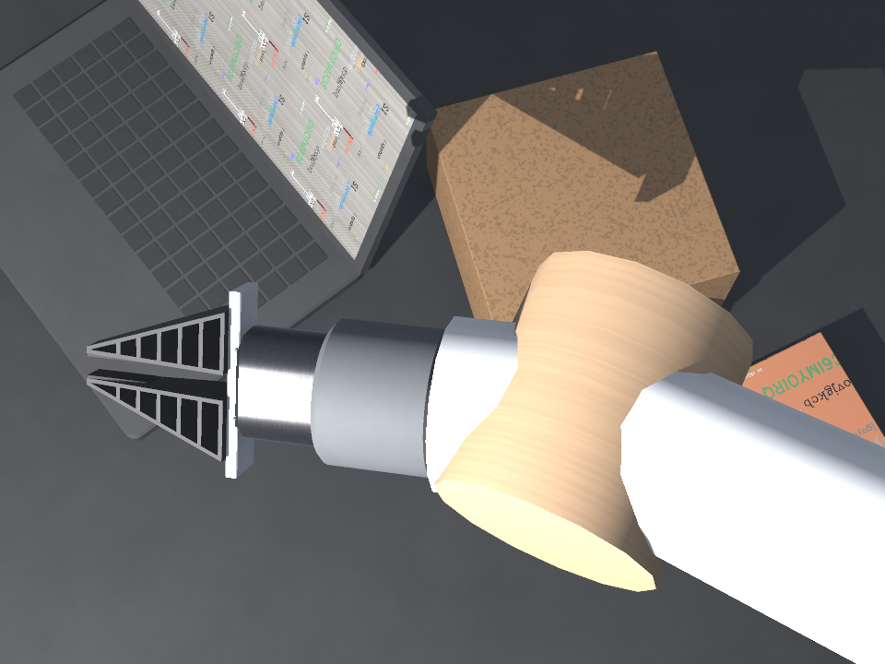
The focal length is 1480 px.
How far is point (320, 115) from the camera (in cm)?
105.5
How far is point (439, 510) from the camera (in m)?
1.071
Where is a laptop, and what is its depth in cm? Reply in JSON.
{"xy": [197, 167], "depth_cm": 114.2}
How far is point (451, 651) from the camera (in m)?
1.039
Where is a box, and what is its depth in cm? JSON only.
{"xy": [574, 183], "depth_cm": 104.7}
